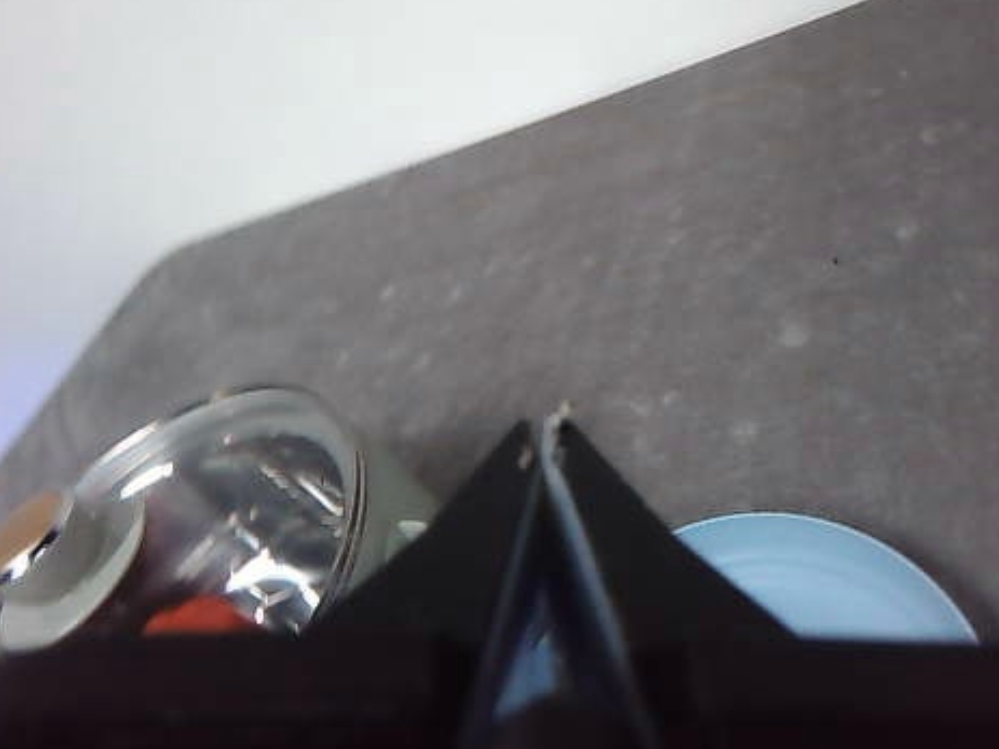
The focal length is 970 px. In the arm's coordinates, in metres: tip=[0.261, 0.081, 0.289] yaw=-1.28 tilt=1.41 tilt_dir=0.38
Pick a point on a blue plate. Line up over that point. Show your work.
Blue plate: at (831, 583)
Where the gripper would land: below the image
Error right in the image ~ 0.004 m
Error up in the image ~ 0.169 m
Image right, in the arm's axes = (cos(yaw), sin(yaw)) = (cos(-1.28), sin(-1.28)) = (0.287, -0.958)
Image up, in the arm's axes = (-sin(yaw), cos(yaw)) = (0.958, 0.287)
Move = error right * image right + error up * image up = 0.004 * (0.287, -0.958) + 0.169 * (0.958, 0.287) = (0.163, 0.045) m
Target = tip + move = (0.261, 0.081) + (0.163, 0.045) = (0.424, 0.126) m
Distance to move = sqrt(0.163**2 + 0.045**2) = 0.169 m
Lined up already (within 0.02 m)? 0.169 >= 0.02, so no
